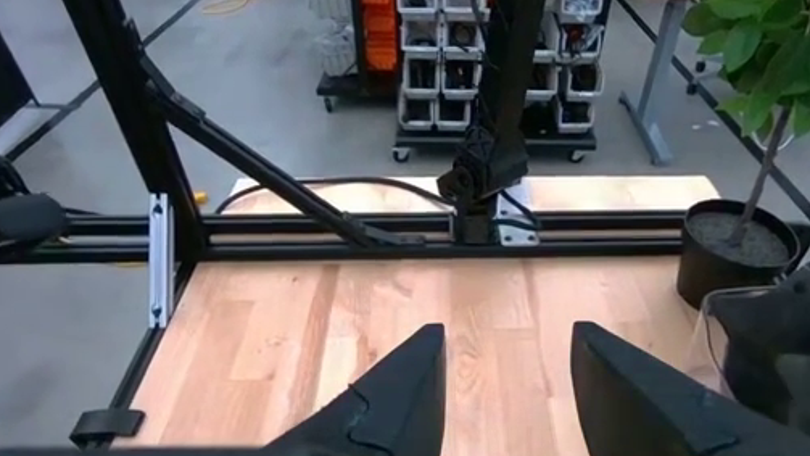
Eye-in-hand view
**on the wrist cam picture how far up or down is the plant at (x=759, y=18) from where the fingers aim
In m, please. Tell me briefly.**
0.088 meters up in the tool frame.

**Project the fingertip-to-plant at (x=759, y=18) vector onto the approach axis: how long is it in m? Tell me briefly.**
Roughly 0.319 meters ahead of the tips.

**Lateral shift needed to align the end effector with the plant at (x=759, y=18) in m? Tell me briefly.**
That's 0.214 meters to the right.

